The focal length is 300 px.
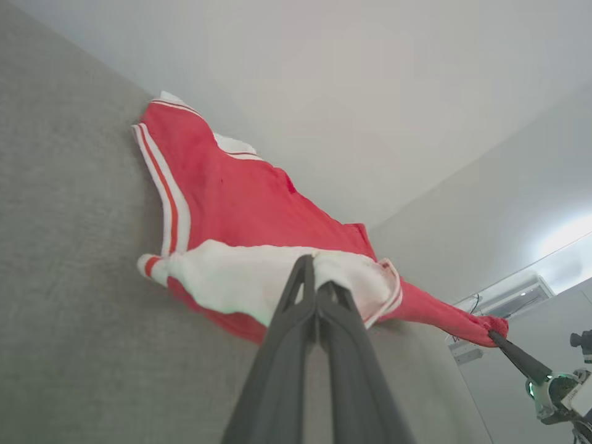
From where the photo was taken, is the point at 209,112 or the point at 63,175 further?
the point at 209,112

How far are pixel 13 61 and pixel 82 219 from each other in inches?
5.80

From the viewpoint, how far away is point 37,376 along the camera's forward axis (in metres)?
0.14

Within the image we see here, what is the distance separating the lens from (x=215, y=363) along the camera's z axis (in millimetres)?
198

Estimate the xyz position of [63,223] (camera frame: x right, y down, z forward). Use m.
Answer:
(-0.132, 0.001, 0.180)

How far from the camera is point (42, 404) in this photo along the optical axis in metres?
0.13

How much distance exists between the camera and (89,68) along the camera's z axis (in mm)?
287

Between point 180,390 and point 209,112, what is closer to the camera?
point 180,390

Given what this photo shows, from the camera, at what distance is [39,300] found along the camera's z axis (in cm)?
15.1

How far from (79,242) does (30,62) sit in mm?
168

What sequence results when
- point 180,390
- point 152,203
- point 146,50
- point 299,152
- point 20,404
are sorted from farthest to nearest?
point 299,152 > point 146,50 > point 152,203 > point 180,390 > point 20,404

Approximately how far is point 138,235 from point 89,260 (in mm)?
37

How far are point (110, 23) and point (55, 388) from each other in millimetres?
430

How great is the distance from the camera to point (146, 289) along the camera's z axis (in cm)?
19.2

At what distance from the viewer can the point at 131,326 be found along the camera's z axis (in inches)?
6.85

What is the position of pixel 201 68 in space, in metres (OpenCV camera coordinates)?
(-0.137, -0.224, 0.446)

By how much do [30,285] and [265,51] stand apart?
414 millimetres

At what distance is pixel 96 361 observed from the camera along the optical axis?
15.4 centimetres

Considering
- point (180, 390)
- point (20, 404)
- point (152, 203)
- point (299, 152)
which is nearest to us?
point (20, 404)

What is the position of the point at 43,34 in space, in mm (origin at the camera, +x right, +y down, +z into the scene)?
(-224, -166, 269)

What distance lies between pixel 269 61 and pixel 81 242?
0.38 meters

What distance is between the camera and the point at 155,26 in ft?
1.30

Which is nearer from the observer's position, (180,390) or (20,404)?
(20,404)
